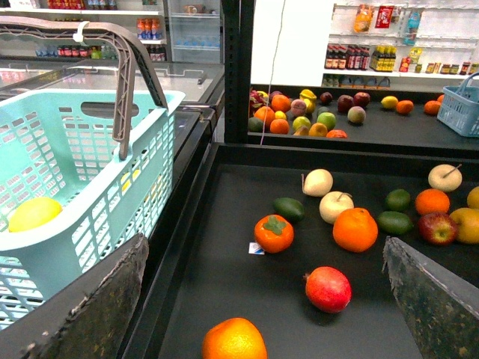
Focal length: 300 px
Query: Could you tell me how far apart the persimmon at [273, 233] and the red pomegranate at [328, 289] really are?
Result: 16.7 cm.
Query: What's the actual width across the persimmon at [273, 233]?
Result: 8.2 cm.
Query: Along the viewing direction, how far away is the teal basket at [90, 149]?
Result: 55.2 cm.
